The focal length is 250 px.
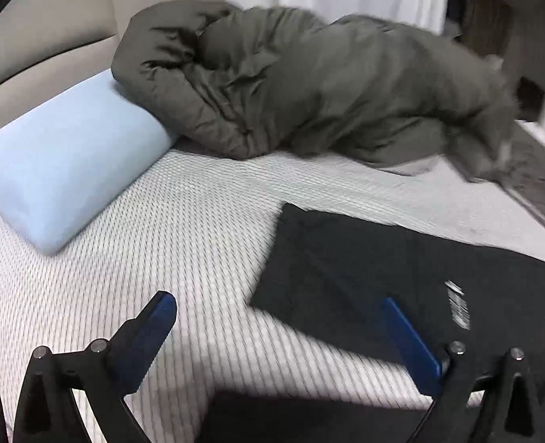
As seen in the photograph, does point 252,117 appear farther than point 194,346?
Yes

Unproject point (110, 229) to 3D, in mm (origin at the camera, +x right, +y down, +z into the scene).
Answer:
(-228, 9, 293)

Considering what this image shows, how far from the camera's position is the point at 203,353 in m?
0.20

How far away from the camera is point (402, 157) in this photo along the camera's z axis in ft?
1.46

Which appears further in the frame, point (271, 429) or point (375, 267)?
point (375, 267)

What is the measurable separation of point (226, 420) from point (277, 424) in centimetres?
4.3

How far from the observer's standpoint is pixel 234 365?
19.4 cm

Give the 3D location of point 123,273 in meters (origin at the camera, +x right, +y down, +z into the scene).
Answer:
(-0.175, 0.059, 0.246)

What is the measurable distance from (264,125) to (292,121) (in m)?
0.05

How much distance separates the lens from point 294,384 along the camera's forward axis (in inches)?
7.25

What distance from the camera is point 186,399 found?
16.2cm

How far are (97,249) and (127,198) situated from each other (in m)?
0.11

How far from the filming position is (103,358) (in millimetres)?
60

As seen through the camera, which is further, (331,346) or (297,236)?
(297,236)

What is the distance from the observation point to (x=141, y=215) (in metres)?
0.32

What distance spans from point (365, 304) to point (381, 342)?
0.149 feet

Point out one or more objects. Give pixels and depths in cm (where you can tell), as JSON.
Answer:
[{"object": "white textured mattress", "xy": [165, 231], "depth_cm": 30.4}, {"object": "light blue pillow", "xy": [66, 164]}, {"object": "crumpled olive-grey duvet", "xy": [305, 92]}, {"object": "beige headboard", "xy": [26, 44]}]

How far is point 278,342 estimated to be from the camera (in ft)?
0.71
